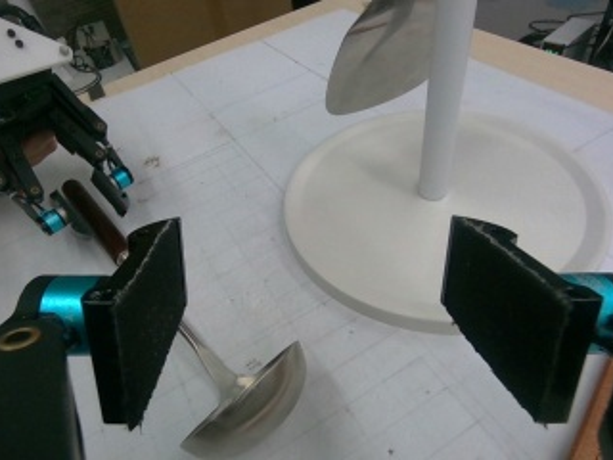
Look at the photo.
### How far away from the viewer does the spot at pixel (594, 372) sit?
[A] 5.3 inches [B] 8.4 inches
[B] 8.4 inches

### How far away from the viewer does the spot at pixel (499, 94) sit?
[A] 3.7 inches [B] 7.5 inches [C] 15.3 inches
[C] 15.3 inches

### How far away from the viewer does the spot at pixel (152, 183) sit?
[A] 36.0 inches [B] 56.8 inches [C] 14.4 inches [D] 22.8 inches
[C] 14.4 inches

